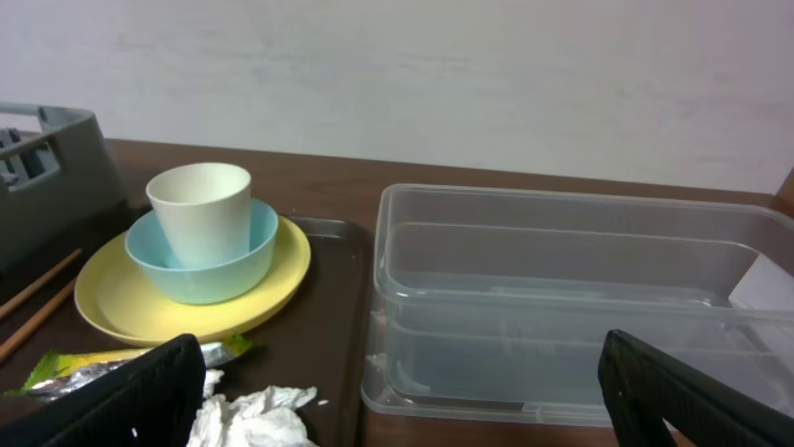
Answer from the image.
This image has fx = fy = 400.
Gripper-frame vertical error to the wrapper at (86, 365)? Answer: down: 11.2cm
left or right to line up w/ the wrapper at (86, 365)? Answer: left
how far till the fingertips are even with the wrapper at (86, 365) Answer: 11.4cm
